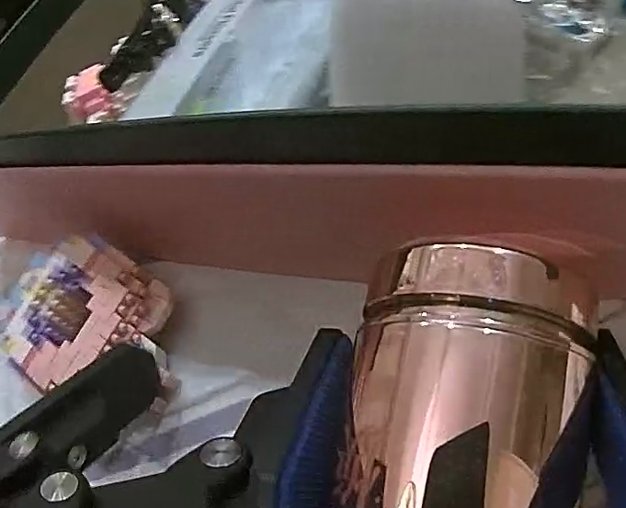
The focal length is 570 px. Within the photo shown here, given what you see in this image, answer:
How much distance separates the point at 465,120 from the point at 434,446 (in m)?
0.053

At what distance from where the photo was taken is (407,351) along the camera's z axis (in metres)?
0.092

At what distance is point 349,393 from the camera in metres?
0.101

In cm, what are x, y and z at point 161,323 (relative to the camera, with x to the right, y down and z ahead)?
(-4.3, 2.0, 15.5)

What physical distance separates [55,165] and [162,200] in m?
0.042

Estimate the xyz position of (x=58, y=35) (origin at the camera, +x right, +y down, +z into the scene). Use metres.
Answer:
(-0.130, -0.099, 0.242)

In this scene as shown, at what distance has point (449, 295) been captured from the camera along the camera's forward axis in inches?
3.62

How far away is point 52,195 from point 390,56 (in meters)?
0.114

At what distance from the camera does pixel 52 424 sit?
0.118 metres

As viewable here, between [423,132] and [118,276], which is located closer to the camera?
[423,132]

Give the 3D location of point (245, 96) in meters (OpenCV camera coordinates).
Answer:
(-0.020, -0.043, 0.155)

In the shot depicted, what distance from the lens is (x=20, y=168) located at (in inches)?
6.49

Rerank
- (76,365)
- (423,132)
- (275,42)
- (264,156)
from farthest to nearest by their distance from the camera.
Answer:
(275,42), (76,365), (264,156), (423,132)

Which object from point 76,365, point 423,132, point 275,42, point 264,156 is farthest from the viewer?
point 275,42

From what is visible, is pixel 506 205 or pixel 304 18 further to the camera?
pixel 304 18

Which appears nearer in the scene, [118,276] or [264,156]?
[264,156]

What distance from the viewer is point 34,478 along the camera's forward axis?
10.2 centimetres

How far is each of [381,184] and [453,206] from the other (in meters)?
0.014

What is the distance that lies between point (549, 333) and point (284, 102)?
3.82 inches

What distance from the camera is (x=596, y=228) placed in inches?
3.79

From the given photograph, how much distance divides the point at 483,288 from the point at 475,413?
0.021m

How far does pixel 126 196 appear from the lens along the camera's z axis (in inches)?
5.86

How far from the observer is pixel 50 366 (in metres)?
0.148
